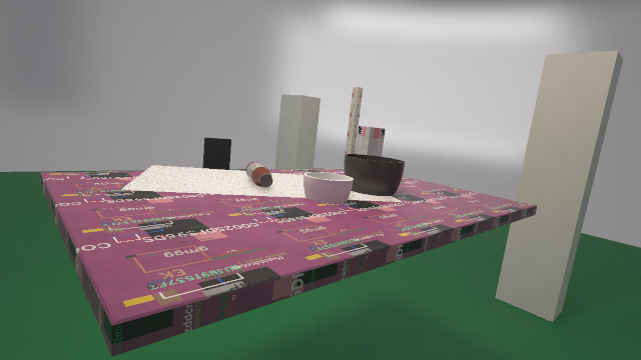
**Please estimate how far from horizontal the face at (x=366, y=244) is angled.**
0°

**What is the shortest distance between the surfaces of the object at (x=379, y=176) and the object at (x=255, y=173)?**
19.6 cm

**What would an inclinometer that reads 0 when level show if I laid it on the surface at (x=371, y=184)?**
75°

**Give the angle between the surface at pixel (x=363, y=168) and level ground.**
87°

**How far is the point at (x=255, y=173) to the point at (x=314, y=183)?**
16.1 cm

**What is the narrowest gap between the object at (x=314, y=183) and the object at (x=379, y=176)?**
6.1 cm

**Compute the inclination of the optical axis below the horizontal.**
9°

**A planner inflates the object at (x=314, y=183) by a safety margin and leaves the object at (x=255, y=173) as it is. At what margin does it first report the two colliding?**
7.1 cm

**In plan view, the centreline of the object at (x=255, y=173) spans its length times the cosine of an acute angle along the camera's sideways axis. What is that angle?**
69°

